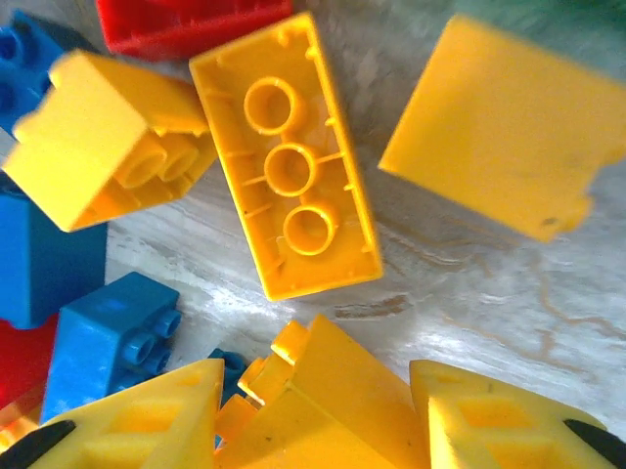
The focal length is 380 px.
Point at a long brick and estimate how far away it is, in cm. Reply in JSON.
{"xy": [289, 156], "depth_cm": 9.9}
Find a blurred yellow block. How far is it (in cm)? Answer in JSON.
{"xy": [499, 127], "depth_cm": 7.4}
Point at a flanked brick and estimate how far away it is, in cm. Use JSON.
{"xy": [328, 401], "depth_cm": 8.3}
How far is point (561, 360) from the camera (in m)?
0.114
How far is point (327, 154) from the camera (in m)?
0.100
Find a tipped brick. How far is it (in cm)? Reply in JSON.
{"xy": [103, 141], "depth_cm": 7.5}
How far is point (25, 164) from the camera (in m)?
0.080
